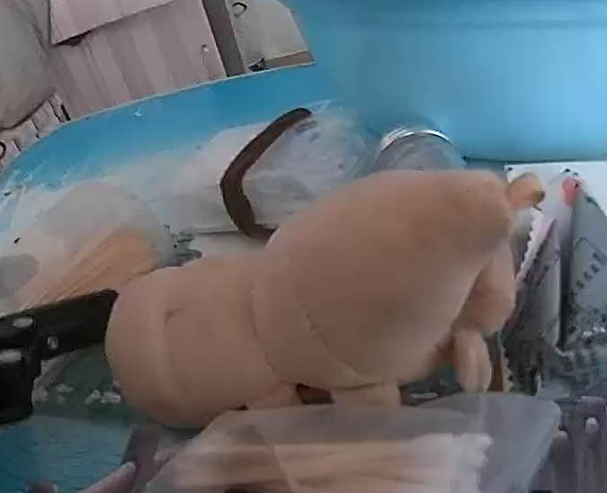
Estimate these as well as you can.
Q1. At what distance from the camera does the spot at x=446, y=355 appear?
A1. 119 millimetres

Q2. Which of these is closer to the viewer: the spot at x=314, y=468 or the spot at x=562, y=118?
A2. the spot at x=314, y=468

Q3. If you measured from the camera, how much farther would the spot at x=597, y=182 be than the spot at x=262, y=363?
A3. 33 millimetres

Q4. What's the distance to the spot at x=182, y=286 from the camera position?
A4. 143 millimetres

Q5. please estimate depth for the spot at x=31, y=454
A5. 169 millimetres

